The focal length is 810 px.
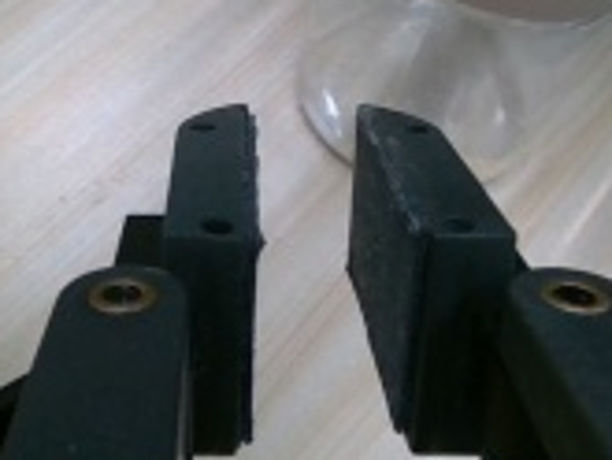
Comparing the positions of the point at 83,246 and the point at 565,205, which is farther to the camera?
the point at 565,205

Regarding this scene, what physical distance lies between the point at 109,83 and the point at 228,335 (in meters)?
0.183

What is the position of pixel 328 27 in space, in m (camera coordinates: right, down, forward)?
(0.006, -0.059, 0.231)

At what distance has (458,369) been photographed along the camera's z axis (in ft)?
0.277

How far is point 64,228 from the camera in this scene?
22.2 centimetres

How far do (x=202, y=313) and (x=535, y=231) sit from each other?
187mm

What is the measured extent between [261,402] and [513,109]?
11.4 cm

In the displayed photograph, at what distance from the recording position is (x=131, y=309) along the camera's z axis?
72 millimetres

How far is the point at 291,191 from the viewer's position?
24.2 centimetres

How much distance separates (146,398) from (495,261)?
0.124 feet

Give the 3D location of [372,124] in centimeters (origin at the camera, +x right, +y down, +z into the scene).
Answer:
(0.9, -1.4, 10.6)

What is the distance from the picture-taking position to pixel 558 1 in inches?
7.38

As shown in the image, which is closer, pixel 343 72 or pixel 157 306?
pixel 157 306

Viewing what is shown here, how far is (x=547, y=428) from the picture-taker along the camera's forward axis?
0.067 meters

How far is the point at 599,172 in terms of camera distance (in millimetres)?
267

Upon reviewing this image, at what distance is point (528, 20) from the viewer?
197mm

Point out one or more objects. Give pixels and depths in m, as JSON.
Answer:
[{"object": "jar", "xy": [472, 12], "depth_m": 0.198}]

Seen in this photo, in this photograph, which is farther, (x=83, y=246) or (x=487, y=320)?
(x=83, y=246)
